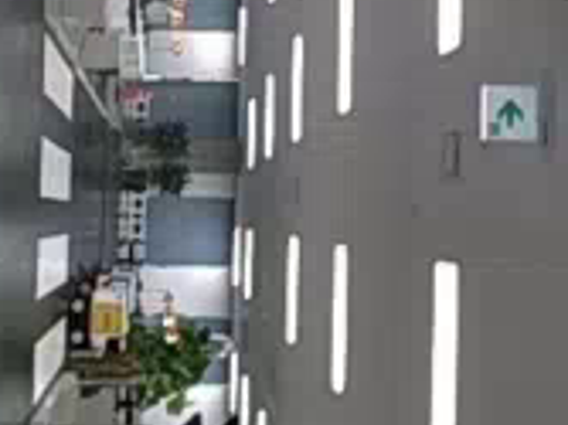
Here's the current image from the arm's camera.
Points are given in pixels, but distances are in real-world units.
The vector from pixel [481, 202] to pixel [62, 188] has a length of five hundred twenty-nine centimetres.
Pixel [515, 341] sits three hundred forty-six centimetres from the camera.
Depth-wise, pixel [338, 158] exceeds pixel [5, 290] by one hundred sixty-six centimetres.
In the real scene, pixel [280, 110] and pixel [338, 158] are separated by three hundred forty-eight centimetres, point to point.
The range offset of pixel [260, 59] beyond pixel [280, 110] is two hundred eight centimetres.
